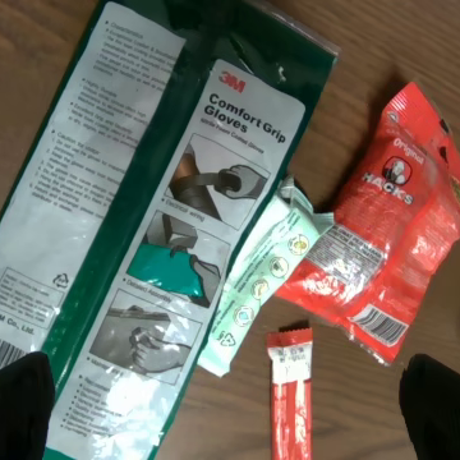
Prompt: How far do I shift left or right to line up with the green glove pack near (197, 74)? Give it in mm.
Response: left by 14 millimetres

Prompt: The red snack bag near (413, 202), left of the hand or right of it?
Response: right

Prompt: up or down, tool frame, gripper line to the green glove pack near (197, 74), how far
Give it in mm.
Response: up by 48 millimetres

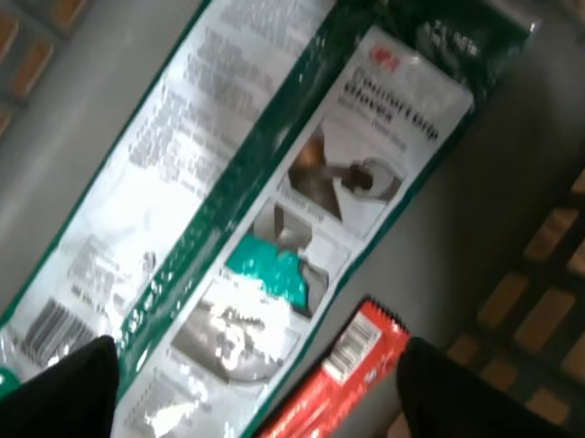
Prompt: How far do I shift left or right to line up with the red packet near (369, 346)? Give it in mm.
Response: right by 58 millimetres

